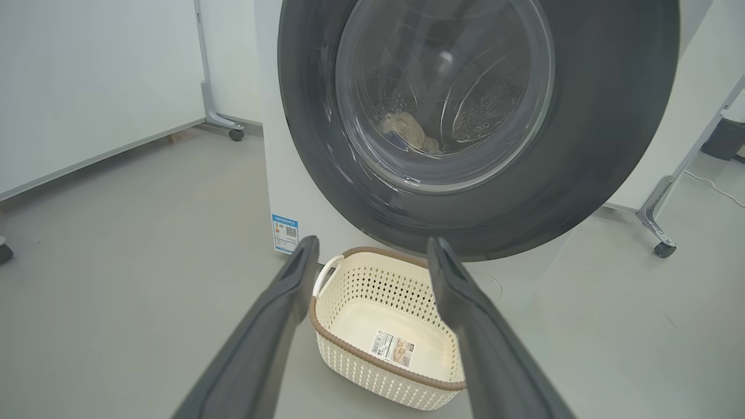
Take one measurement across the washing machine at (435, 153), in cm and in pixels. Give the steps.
True span: about 55.8 cm
Opposite edges: (266, 153), (643, 153)
Span in the image = 643 - 266 = 377 px
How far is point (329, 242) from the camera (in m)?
0.65
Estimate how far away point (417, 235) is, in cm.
45.7
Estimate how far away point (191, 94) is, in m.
1.29
